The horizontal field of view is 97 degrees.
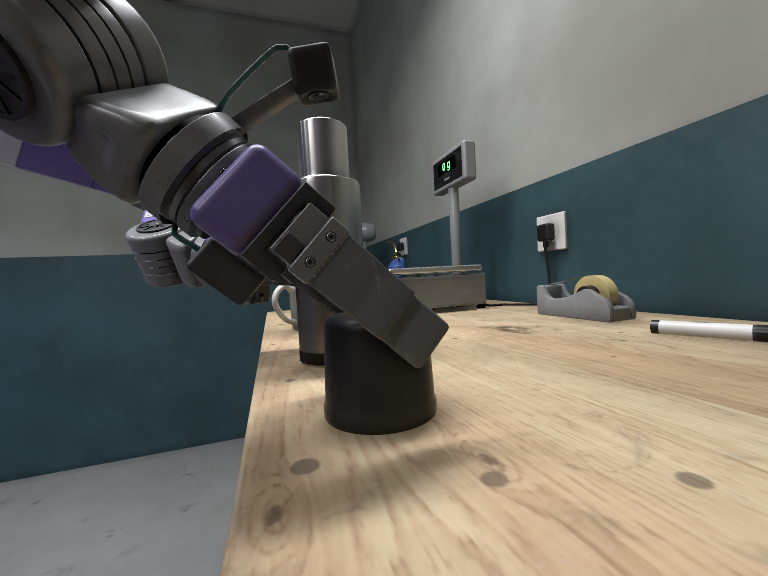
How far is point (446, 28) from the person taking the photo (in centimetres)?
118.7

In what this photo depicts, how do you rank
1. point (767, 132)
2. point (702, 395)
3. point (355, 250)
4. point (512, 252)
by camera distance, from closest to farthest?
1. point (355, 250)
2. point (702, 395)
3. point (767, 132)
4. point (512, 252)

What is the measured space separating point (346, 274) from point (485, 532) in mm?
112

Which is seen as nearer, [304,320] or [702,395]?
[702,395]

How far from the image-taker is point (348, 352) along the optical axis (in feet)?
0.644

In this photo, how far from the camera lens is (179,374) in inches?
81.56

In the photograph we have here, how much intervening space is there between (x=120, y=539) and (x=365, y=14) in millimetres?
2896

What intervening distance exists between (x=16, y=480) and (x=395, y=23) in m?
3.079

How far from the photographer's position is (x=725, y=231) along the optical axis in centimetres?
49.4

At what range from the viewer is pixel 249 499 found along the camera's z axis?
0.463ft

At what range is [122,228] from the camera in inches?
77.62

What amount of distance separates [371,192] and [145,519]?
199.1cm

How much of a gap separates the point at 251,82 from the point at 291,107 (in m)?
0.275

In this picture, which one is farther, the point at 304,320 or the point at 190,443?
the point at 190,443

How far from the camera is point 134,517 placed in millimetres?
1479

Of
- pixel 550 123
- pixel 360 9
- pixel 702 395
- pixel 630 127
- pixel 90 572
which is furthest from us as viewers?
pixel 360 9

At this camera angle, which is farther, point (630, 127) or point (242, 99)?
point (242, 99)

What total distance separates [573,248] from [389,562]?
0.780 m

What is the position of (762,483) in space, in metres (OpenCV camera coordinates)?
(0.149, 0.077, 0.133)

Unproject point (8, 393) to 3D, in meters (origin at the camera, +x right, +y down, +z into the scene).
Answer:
(-2.016, 0.566, 1.820)

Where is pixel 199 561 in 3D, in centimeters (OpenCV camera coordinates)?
(-66.5, 98.6, 122.3)

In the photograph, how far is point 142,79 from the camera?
0.595ft

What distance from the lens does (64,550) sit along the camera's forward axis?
4.302ft
